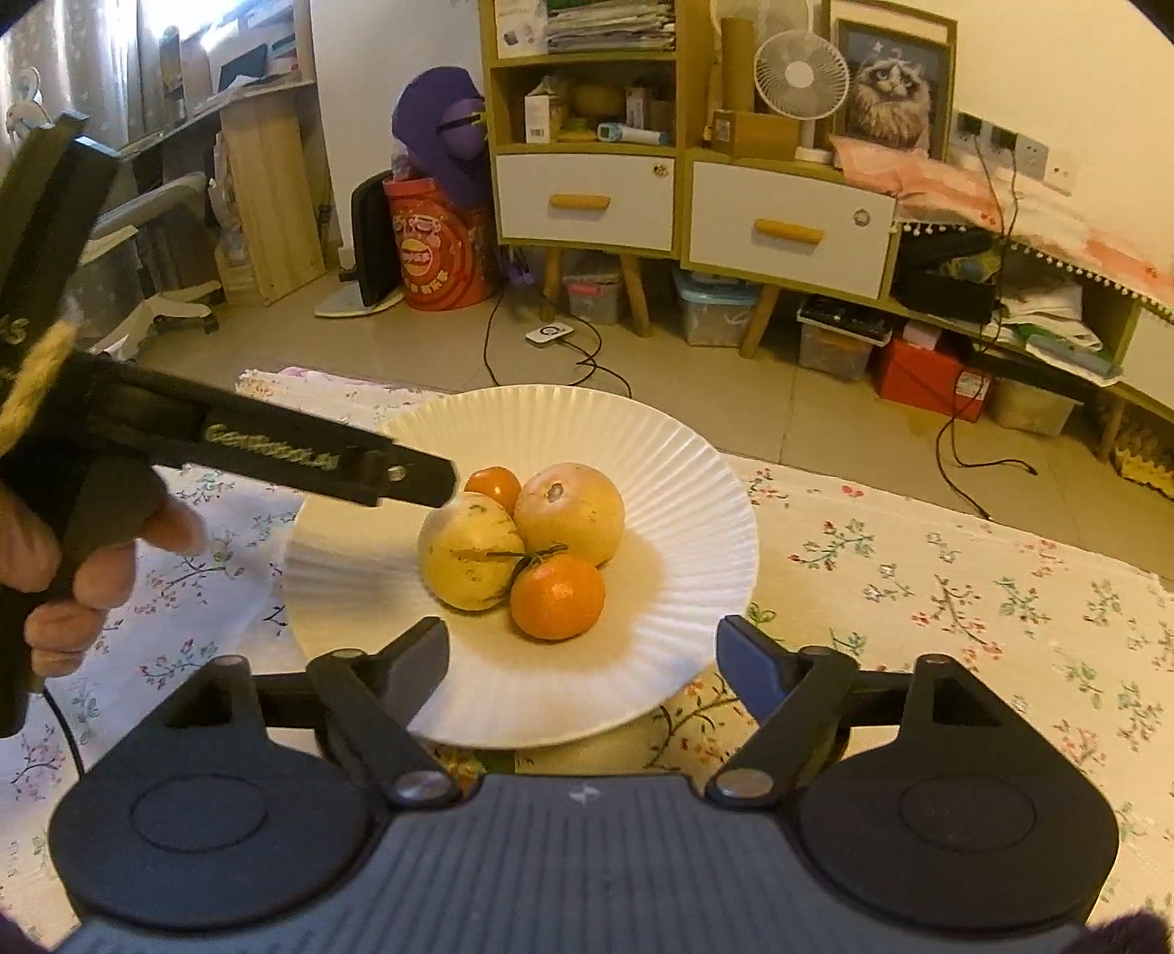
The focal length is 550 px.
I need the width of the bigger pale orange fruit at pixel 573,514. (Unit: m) Around 0.048 m
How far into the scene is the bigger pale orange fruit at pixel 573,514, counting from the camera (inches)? Around 9.1 in
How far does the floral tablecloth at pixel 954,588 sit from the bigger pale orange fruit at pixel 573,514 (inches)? Around 8.1 in
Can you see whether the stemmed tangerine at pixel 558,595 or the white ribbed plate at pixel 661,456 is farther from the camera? The white ribbed plate
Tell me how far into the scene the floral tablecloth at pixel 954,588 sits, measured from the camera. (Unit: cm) Around 23.8 cm
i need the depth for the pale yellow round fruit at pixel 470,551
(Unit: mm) Around 213 mm
